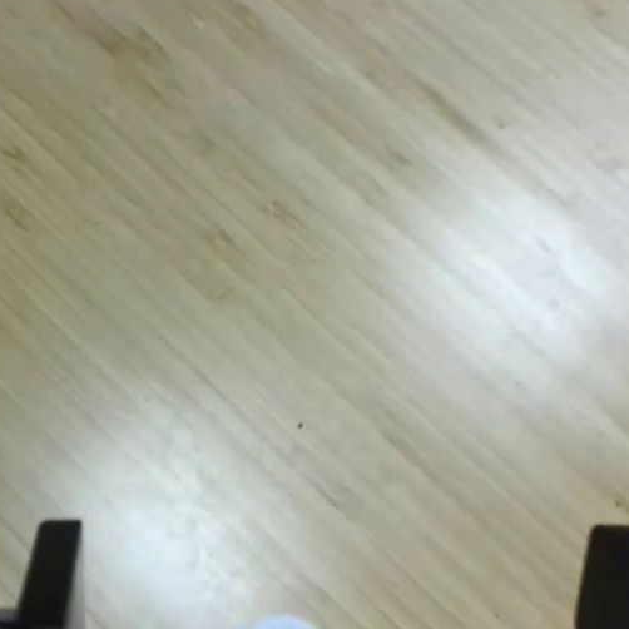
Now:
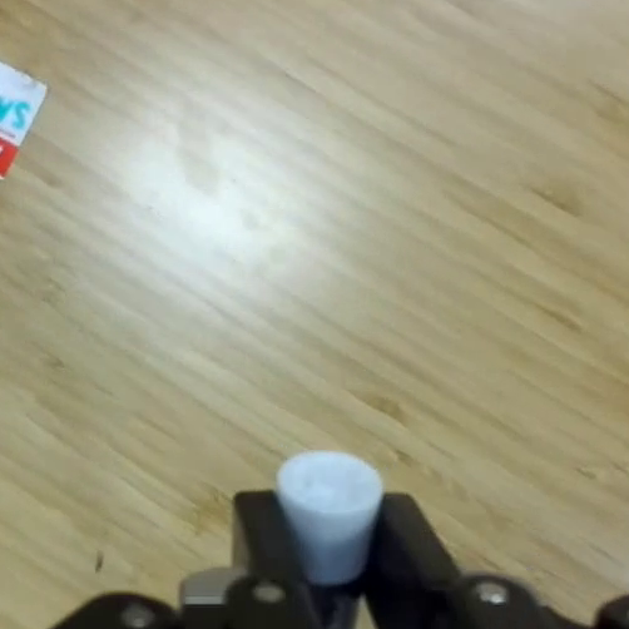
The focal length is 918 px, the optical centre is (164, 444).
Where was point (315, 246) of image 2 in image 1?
out of view
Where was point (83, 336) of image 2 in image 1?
out of view
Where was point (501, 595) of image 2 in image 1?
on the gripper
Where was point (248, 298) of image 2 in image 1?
out of view
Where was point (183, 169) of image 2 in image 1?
out of view
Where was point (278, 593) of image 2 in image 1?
on the gripper
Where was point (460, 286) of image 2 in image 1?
out of view
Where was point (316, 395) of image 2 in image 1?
out of view
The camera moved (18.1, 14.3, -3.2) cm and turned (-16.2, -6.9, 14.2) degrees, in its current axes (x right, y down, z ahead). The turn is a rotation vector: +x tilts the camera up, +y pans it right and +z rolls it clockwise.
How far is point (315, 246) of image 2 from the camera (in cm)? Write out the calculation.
Match in image 1: out of view, so can't triangulate
Depth by eye ≈ 32.4 cm
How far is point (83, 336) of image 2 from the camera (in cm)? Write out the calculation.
Match in image 1: out of view, so can't triangulate
Depth by eye ≈ 34.1 cm
